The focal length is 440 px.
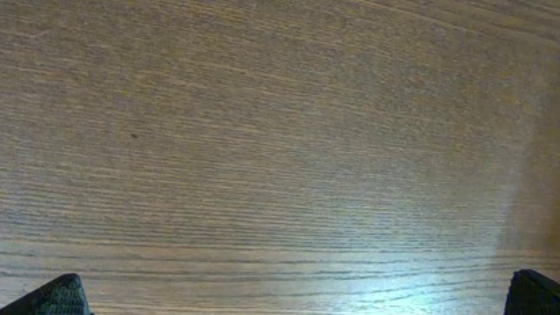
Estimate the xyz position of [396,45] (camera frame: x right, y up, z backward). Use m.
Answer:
(0.064, 0.061, -0.235)

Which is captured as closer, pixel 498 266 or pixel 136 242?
pixel 136 242

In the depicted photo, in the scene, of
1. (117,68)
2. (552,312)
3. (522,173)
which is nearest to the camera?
(552,312)

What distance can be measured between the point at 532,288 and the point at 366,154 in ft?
0.54

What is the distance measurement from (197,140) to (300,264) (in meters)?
0.09

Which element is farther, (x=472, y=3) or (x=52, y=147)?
(x=472, y=3)

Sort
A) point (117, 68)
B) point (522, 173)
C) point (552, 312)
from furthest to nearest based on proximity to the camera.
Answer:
1. point (522, 173)
2. point (117, 68)
3. point (552, 312)

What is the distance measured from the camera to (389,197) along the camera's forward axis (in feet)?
0.84

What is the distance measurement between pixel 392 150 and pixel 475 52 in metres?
0.07

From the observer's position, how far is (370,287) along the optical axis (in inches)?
10.59

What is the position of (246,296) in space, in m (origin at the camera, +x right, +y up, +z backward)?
(-0.019, -0.079, -0.254)

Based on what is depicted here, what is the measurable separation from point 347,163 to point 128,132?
4.59 inches

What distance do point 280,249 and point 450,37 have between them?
153 millimetres

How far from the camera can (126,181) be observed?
0.740 ft

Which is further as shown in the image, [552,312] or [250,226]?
[250,226]

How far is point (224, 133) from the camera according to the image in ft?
0.75

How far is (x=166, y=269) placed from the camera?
0.791ft

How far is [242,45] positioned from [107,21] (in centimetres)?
6.3

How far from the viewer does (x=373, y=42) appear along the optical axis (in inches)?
9.14

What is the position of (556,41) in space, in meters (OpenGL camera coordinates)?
(0.167, 0.070, -0.253)

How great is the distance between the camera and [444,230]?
0.884 ft

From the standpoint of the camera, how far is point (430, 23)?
0.772 feet

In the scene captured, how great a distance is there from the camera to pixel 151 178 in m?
0.23
